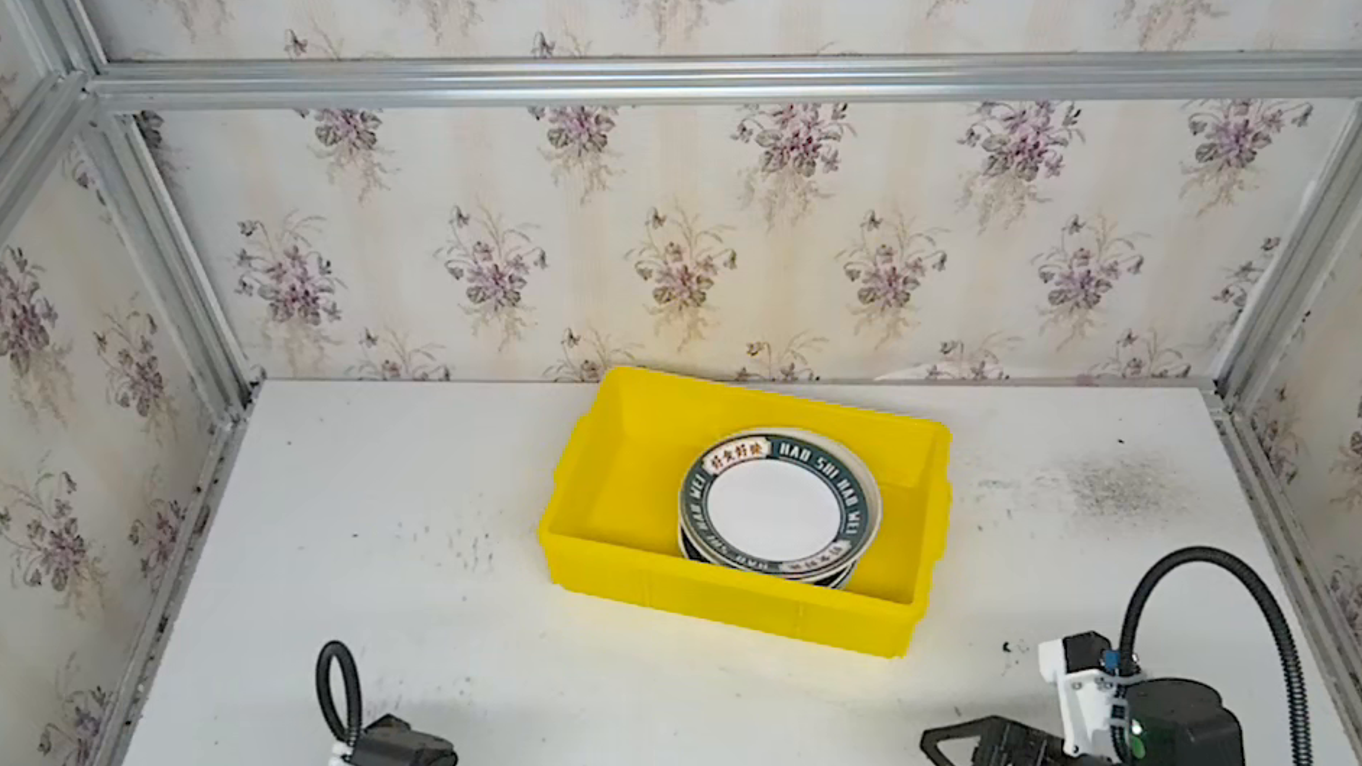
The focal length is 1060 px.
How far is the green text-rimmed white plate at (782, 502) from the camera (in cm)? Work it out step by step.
Actual size ≈ 19.6 cm
Edge pixels: (684, 482), (881, 521)
Apparent size = √((881 - 684)² + (521 - 482)²) = 201 px
Distance = focal length · actual size / apparent size = 1060 · 19.6 / 201 = 103.4 cm
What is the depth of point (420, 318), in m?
1.216
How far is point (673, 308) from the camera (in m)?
1.216
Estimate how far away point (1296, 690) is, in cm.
60.9
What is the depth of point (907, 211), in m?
1.142
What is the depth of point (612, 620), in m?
1.020
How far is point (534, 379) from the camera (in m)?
1.259
